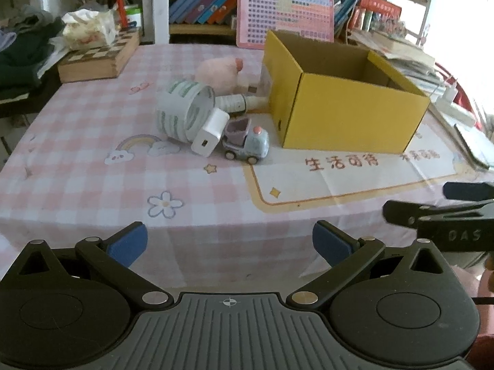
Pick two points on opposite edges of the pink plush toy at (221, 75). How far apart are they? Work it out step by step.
Actual size ≈ 6.9 cm
Edge pixels: (197, 69), (237, 79)
Size in the image = sqrt((237 - 197)^2 + (79 - 69)^2) = 41 px
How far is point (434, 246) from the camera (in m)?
0.070
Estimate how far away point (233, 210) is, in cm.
27.7
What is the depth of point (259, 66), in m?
0.593
